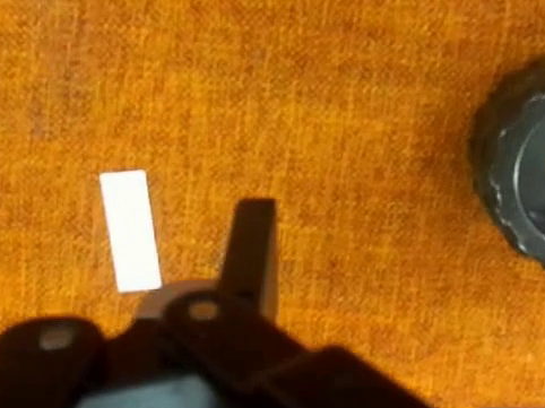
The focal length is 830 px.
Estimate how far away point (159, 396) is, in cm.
11.2
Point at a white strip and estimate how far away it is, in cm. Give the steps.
Position in the image: (123, 184)
Edges: (122, 172), (139, 291)
Size in the image = √((139 - 122)² + (291 - 172)²) = 120 px
Real size ≈ 3.8 cm
Distance from the camera = focal length × real size / size in the image = 830 × 3.8 / 120 = 26.3 cm
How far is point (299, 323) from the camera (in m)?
0.264
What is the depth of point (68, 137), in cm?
25.2
